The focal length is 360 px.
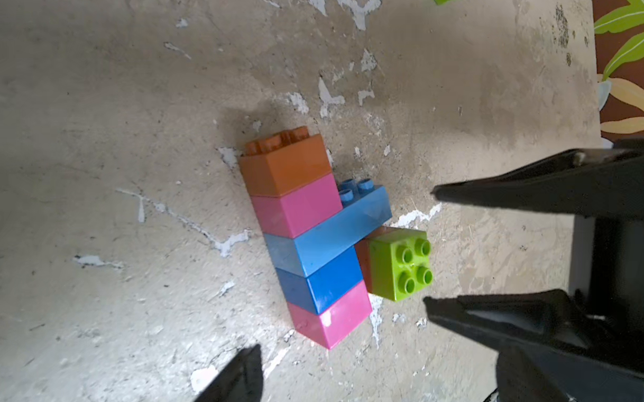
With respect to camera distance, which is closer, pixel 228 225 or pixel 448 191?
pixel 448 191

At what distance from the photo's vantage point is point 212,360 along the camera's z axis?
0.612ft

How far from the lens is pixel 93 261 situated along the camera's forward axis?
0.521ft

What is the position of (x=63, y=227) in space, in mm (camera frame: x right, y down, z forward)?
(-94, 8, 153)

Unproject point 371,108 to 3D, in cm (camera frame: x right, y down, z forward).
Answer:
(3.5, -6.0, 23.7)

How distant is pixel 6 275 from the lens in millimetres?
146

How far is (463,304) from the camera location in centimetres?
15.4

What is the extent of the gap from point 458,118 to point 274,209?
0.198 meters

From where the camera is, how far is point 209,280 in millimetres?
184

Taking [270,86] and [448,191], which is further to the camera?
[270,86]

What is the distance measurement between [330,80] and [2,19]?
139mm

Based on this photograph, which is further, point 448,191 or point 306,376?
point 306,376

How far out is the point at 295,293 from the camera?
7.55 inches

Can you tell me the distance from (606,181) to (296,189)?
0.125 meters

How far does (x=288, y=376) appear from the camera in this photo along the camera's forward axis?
0.687 feet

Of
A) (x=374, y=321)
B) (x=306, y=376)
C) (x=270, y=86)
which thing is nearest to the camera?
(x=270, y=86)

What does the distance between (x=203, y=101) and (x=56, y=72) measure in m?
0.052

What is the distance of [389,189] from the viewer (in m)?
0.249

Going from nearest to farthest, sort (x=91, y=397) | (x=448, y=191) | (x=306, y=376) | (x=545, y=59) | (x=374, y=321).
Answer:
(x=448, y=191) → (x=91, y=397) → (x=306, y=376) → (x=374, y=321) → (x=545, y=59)

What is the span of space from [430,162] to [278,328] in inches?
6.25

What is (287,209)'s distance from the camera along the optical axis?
170 millimetres

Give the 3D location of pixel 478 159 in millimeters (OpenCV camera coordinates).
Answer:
(149, -37, 315)
